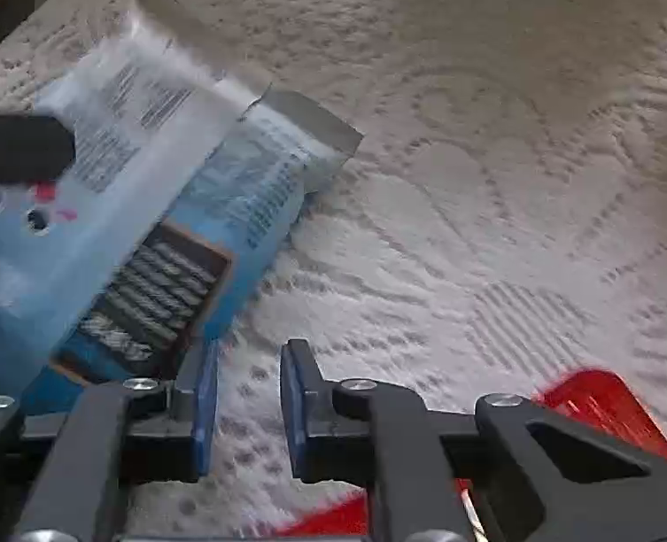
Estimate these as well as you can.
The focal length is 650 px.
Work out how far point (455,183) is from the camera's viewpoint. Round it. -> Close to 8 inches.
What's the distance from my viewpoint to point (523,120)? Round it. -> 9 inches from the camera.
How far from the camera would you say point (303,216) is? Round it. -> It's roughly 8 inches from the lens.
What's the camera depth reading for point (283,183)? Round it. -> Looks like 8 inches.
